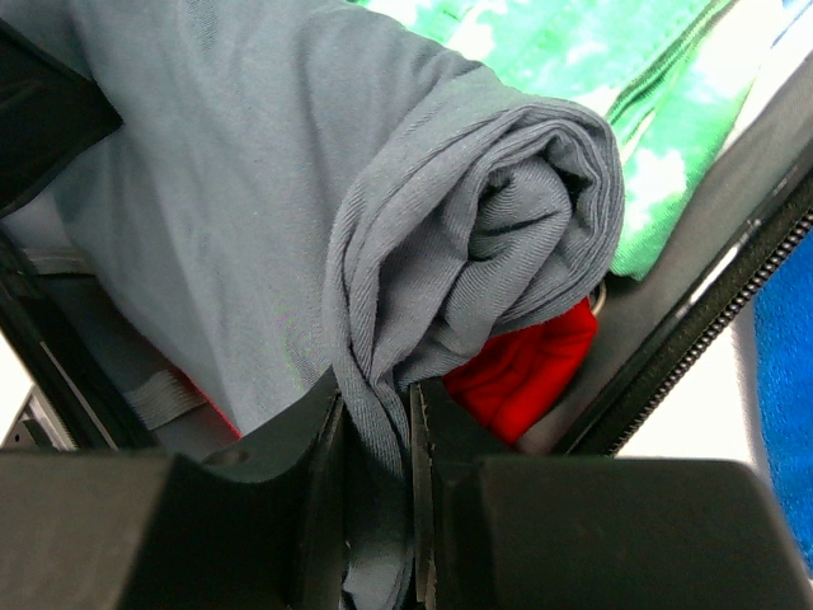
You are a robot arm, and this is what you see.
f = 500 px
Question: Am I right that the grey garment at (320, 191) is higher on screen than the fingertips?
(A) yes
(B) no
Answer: A

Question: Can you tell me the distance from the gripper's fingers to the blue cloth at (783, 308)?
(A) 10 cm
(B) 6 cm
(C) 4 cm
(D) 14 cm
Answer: D

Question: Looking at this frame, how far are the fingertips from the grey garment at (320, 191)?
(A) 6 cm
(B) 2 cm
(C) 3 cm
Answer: A

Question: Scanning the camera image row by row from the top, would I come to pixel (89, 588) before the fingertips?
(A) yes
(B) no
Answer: B

